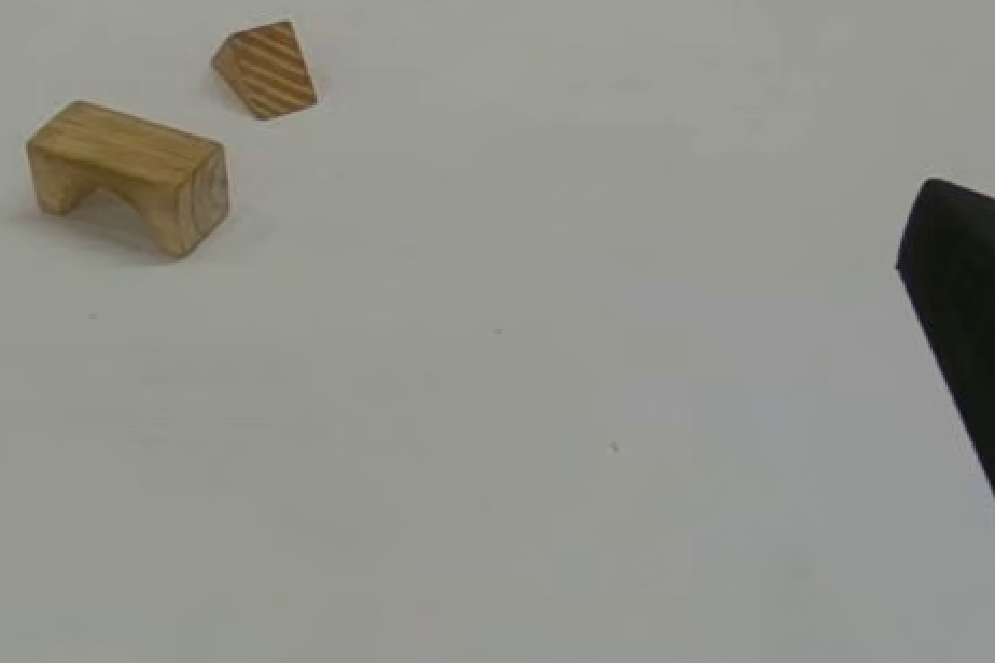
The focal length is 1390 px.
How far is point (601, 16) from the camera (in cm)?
56.6
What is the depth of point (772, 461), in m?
0.384
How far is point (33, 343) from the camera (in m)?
0.431
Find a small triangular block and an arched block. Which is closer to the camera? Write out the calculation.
Small triangular block: at (265, 69), depth ≈ 52.0 cm
Arched block: at (130, 173), depth ≈ 44.7 cm
Compare the depths: 44.7 < 52.0
Closer: arched block
